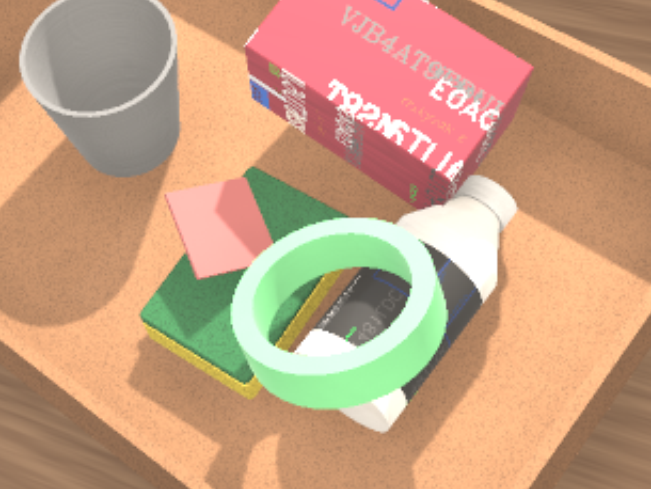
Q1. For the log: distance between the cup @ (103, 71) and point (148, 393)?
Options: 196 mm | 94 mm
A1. 196 mm

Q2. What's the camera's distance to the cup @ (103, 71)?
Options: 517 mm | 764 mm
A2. 764 mm

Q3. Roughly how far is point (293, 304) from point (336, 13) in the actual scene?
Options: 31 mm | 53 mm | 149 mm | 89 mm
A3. 149 mm

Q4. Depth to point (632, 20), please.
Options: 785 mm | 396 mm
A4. 785 mm

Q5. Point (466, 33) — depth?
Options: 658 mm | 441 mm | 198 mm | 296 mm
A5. 658 mm

